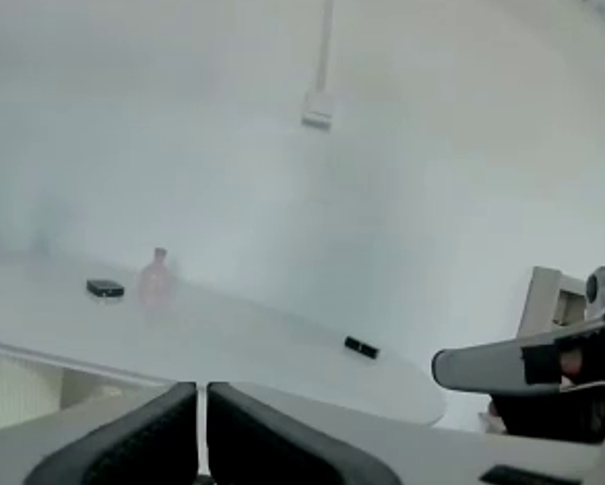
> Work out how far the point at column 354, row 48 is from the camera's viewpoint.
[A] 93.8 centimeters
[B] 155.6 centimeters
[A] 93.8 centimeters
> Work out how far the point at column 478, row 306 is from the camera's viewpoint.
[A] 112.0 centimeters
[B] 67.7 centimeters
[A] 112.0 centimeters
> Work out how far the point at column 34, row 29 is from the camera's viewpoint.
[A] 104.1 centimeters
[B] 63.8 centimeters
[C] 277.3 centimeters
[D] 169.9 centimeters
[B] 63.8 centimeters
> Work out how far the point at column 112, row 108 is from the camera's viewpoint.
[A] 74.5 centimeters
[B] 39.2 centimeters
[A] 74.5 centimeters
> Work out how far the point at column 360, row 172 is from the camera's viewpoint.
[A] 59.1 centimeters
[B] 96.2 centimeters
[B] 96.2 centimeters
